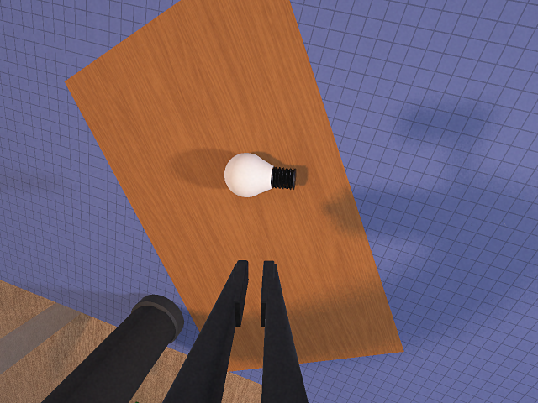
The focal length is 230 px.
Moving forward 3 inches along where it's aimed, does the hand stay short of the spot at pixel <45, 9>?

Yep.

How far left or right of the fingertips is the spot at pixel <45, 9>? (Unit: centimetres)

27.7 centimetres left.

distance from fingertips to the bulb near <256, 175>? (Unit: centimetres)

About 12.3 centimetres.

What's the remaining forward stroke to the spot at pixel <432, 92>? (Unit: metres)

About 0.128 metres.

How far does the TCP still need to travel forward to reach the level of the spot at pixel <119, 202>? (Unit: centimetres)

About 20.3 centimetres.

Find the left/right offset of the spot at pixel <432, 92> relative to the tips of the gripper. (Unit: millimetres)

174 millimetres right.

